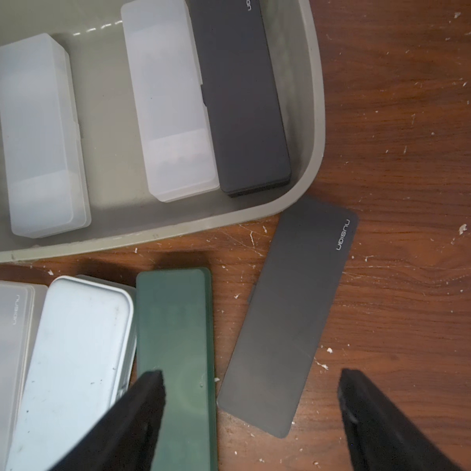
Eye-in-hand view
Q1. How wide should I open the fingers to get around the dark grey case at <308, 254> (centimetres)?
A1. Roughly 6.8 cm

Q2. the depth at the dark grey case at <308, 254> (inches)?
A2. Roughly 9.5 in

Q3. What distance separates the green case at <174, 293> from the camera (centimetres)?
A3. Roughly 24.9 cm

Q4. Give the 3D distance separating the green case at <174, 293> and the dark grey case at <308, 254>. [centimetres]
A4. Roughly 12.9 cm

